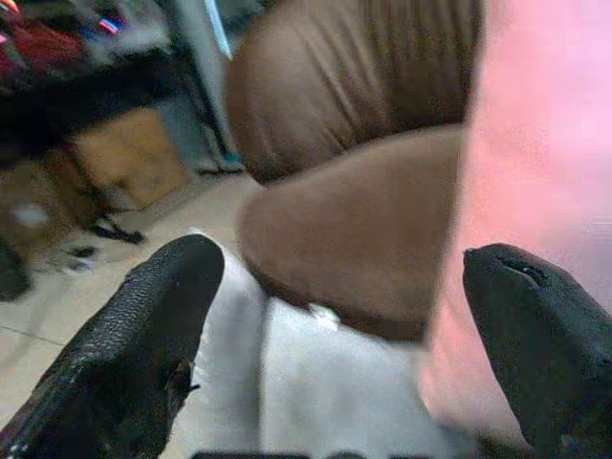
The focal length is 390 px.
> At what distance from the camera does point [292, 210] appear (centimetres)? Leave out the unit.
58
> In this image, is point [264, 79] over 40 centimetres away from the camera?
Yep
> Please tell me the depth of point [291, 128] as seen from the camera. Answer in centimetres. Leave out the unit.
71
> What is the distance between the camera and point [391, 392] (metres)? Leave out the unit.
0.35
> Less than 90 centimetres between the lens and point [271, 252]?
Yep
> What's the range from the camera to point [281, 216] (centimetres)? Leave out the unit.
58
